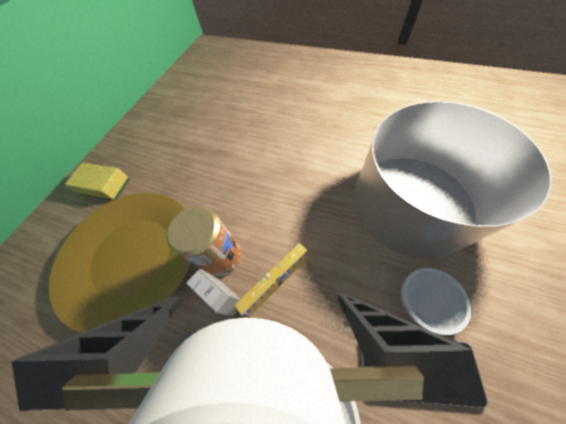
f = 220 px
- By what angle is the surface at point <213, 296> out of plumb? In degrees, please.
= 90
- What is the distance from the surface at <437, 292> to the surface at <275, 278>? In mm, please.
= 237
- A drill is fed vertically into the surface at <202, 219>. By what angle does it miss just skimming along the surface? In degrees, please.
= 90
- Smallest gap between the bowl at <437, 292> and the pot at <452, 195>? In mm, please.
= 24
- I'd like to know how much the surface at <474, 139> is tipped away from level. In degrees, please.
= 90
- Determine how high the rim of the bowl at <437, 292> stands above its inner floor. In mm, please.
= 26
